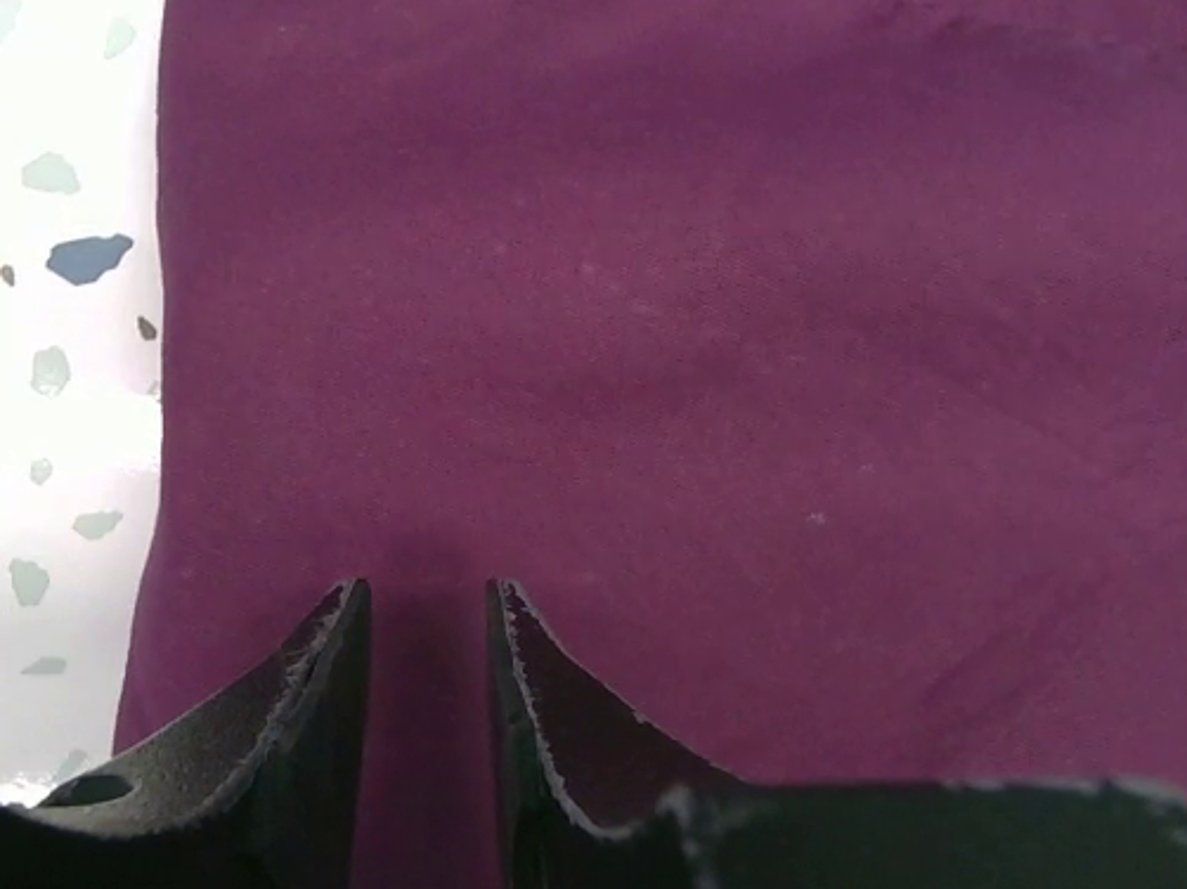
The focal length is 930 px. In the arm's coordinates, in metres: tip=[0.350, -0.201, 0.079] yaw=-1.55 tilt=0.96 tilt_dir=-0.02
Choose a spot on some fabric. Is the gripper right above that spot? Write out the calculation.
Fabric: at (672, 254)
Going straight down, the gripper lands at: (428, 591)
Gap right in the picture ≈ 0.050 m
Gap up in the picture ≈ 0.070 m
Picture right, in the arm's axes = (cos(yaw), sin(yaw)) = (cos(-1.55), sin(-1.55)) = (0.021, -1.000)
Picture up, in the arm's axes = (-sin(yaw), cos(yaw)) = (1.000, 0.021)
Move = gap right · picture right + gap up · picture up = 0.050 · (0.021, -1.000) + 0.070 · (1.000, 0.021) = (0.071, -0.049) m
New position = tip + move = (0.350, -0.201) + (0.071, -0.049) = (0.421, -0.250) m
Distance to move = √(0.071² + (-0.049)²) = 0.086 m
Lined up (within 0.02 m)? 0.086 ≥ 0.02, so no
